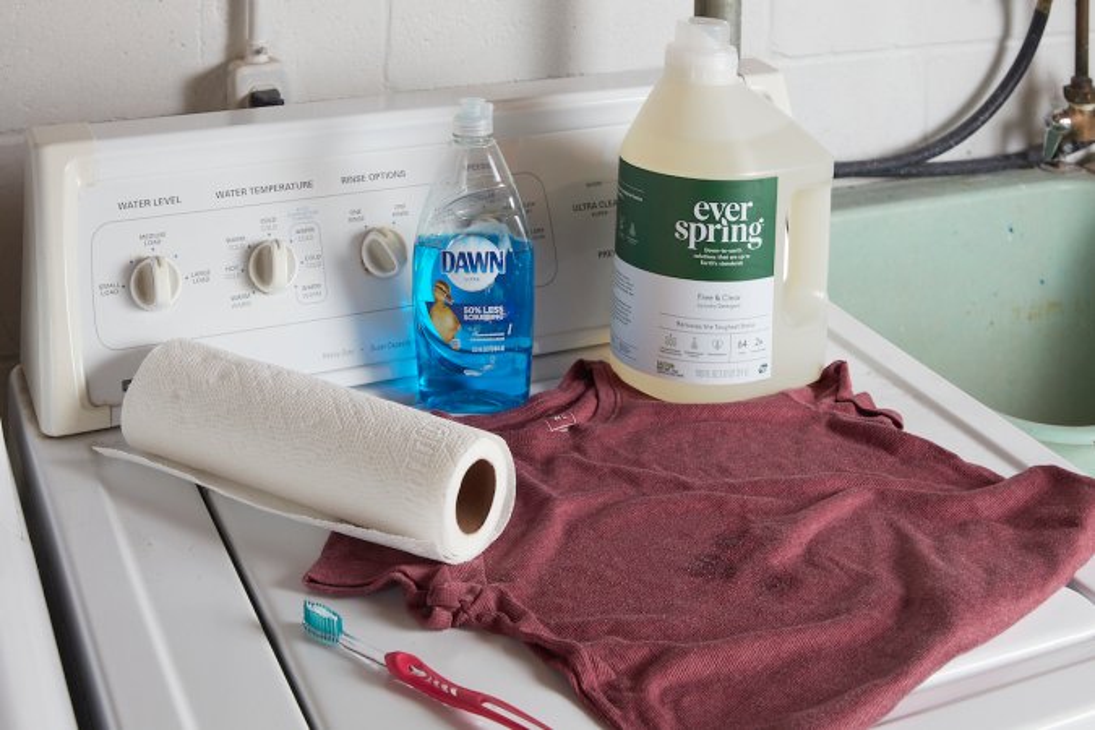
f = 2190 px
Question: What's the camera's distance to the spot at pixel [382, 77]?
(A) 1.79 metres
(B) 3.18 metres
(C) 5.65 metres
Answer: (A)

Question: How far is the control panel at [300, 234] from where the picture was taken?
(A) 1.60 metres
(B) 0.86 metres
Answer: (A)

Question: depth of the white bottle cap at [703, 49]
(A) 1.56 metres
(B) 0.93 metres
Answer: (A)

Question: Depth to the paper towel roll, please.
(A) 2.75 metres
(B) 1.44 metres
Answer: (B)

Question: Looking at this photo, what's the depth of the spot at pixel [103, 231]?
(A) 0.72 metres
(B) 1.54 metres
(C) 3.28 metres
Answer: (B)

Question: how far away is the spot at pixel [589, 385] from the camera in this shot
(A) 0.38 metres
(B) 0.18 metres
(C) 1.63 metres
(D) 0.78 metres
Answer: (C)

Question: Estimate the camera's range to the spot at pixel [964, 146].
(A) 0.76 metres
(B) 1.50 metres
(C) 2.10 metres
(D) 1.07 metres
Answer: (C)

